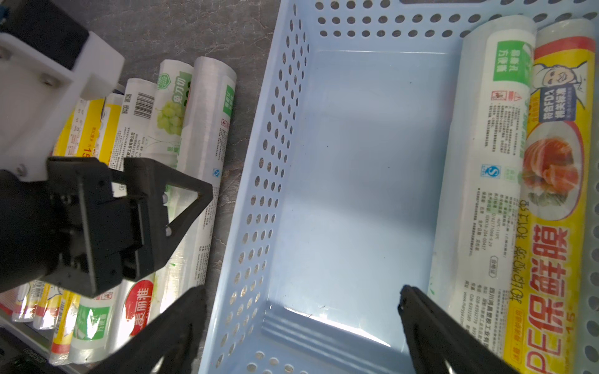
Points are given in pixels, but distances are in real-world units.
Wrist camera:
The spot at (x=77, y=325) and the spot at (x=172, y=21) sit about 38.8 cm from each other.
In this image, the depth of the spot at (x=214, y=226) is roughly 25.4 cm.
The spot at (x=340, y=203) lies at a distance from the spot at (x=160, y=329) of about 17.5 cm.
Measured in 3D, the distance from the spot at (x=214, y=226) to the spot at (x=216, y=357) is 12.6 cm.
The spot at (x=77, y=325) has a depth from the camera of 22.6 cm.
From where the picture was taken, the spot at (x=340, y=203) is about 21.9 cm away.
